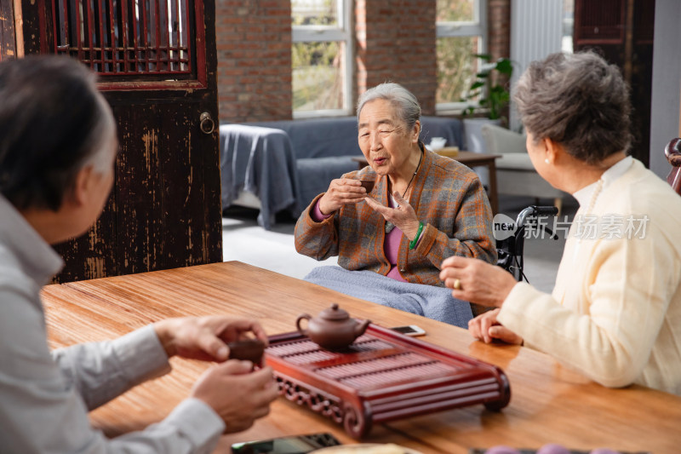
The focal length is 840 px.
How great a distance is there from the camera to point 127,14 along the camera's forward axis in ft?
9.99

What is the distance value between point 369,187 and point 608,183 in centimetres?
113

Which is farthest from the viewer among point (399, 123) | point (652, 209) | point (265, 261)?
point (265, 261)

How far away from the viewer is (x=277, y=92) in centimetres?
846

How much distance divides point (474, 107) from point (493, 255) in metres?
6.85

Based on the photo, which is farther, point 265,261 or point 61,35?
point 265,261

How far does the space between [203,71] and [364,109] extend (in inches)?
27.7

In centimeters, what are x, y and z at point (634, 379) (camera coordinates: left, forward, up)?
(-51, 147, -27)

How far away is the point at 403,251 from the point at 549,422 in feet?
4.42

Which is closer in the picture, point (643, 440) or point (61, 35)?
point (643, 440)

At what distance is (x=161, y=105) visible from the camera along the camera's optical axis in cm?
312

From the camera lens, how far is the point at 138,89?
3.06 meters

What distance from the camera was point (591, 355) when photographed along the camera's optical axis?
56.7 inches

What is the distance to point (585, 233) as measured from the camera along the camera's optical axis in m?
1.60

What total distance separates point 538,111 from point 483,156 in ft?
18.1

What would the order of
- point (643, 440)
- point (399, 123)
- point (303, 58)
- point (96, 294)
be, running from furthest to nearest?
point (303, 58) → point (399, 123) → point (96, 294) → point (643, 440)

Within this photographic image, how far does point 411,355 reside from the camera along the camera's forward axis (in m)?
1.53

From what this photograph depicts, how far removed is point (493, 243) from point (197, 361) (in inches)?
47.6

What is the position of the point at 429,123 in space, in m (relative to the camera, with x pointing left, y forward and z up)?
(-0.91, 8.66, 1.06)

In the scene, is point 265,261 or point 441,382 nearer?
point 441,382

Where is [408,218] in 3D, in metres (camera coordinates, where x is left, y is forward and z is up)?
(-0.21, 2.55, 0.03)

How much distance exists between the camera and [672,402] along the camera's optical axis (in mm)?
1414

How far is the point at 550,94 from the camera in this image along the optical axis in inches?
60.7
